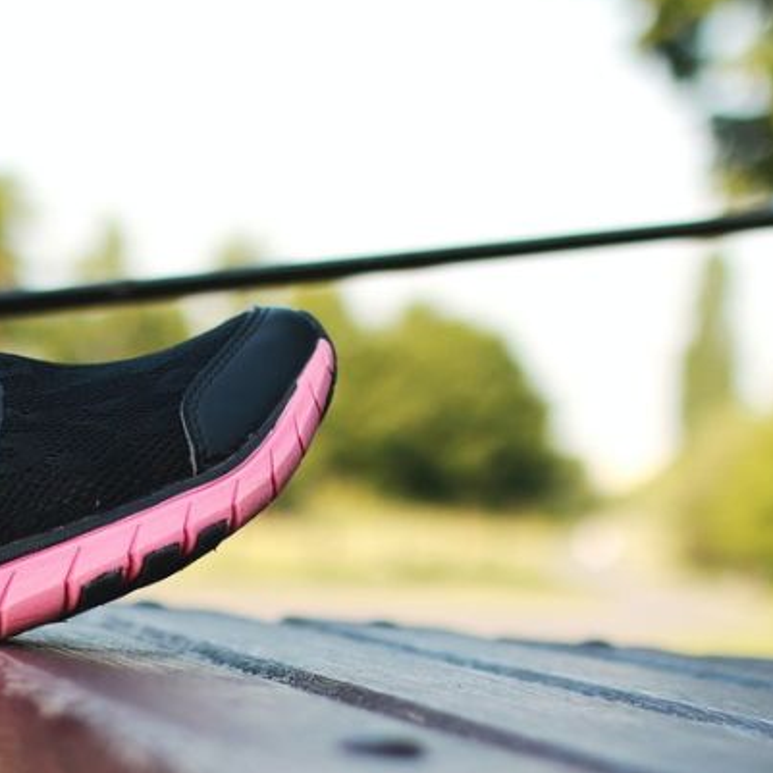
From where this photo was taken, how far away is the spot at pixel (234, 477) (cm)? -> Around 79.1 centimetres
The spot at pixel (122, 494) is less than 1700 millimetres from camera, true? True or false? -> True
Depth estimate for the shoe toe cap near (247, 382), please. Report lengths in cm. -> Around 80.7 centimetres
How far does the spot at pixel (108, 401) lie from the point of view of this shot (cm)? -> Around 80.7 centimetres
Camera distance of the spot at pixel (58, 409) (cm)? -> Around 80.8 centimetres
